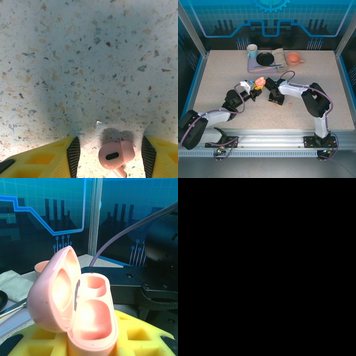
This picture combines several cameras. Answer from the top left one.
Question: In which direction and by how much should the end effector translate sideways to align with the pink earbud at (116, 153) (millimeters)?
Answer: 4 mm right.

